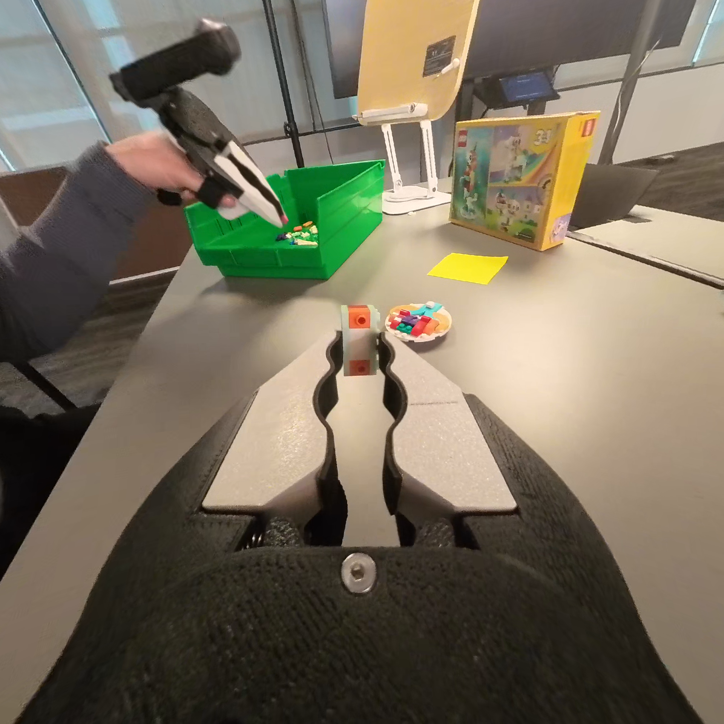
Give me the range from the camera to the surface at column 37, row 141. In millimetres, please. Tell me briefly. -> Approximately 2209 millimeters.
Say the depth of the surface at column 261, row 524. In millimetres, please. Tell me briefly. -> 63 millimeters.
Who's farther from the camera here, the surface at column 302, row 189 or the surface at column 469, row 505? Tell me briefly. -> Looks like the surface at column 302, row 189.
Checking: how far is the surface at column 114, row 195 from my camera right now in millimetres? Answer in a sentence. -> It's 343 millimeters away.
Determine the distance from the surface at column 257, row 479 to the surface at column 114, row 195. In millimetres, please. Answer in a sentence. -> They're about 433 millimeters apart.
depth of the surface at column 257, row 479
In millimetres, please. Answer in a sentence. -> I'd estimate 69 millimeters.
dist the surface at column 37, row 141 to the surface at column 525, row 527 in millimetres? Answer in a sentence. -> My estimate is 3611 millimeters.
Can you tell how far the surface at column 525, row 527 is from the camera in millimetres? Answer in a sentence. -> I'd say 60 millimeters.
